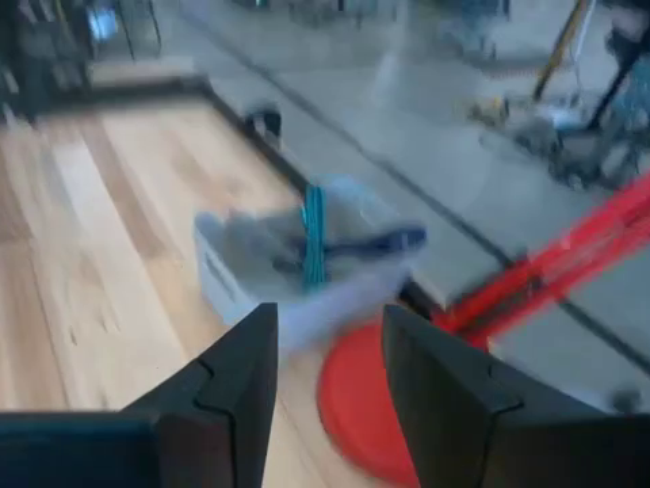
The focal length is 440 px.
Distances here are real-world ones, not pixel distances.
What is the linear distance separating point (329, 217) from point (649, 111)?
2968mm

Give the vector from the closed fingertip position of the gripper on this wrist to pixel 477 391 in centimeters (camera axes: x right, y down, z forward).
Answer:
(2.1, 0.3, -4.3)

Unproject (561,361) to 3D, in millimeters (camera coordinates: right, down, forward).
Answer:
(815, 407, 1589)

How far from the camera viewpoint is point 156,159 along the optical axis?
1.893 ft

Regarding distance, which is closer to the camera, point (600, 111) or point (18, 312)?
point (18, 312)

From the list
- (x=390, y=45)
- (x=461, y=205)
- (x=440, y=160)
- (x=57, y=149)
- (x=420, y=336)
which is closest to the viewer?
(x=420, y=336)

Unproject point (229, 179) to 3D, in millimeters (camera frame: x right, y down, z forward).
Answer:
(-126, -85, 572)

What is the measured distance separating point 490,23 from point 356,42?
1.601 meters

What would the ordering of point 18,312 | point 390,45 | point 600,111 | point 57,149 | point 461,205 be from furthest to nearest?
1. point 390,45
2. point 600,111
3. point 461,205
4. point 57,149
5. point 18,312

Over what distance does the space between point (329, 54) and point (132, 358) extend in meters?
3.728

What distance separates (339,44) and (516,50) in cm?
176.2

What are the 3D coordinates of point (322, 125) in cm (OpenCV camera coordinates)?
(-1.7, -71.7, 267.7)

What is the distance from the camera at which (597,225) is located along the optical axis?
9.97 inches

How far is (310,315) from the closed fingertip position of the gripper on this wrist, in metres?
0.243

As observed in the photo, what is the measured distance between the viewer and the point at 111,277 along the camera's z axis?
409mm

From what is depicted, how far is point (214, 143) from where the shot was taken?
63.6 centimetres

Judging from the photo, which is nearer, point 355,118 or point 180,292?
point 180,292

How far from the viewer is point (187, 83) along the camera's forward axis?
74.0cm

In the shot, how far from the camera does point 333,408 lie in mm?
332

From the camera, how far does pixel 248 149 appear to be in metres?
0.638

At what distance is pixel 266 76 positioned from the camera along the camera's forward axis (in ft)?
10.196

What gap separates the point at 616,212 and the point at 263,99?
279.3cm

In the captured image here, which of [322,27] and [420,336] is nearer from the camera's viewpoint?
[420,336]

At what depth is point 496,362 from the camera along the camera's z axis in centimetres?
7.7

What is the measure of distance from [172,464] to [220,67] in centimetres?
343.9

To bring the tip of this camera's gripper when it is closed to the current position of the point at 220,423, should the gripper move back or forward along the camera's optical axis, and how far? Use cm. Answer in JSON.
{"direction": "back", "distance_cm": 5.6}

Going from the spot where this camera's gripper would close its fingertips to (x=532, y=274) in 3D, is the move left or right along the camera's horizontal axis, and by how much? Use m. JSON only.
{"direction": "right", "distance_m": 0.123}
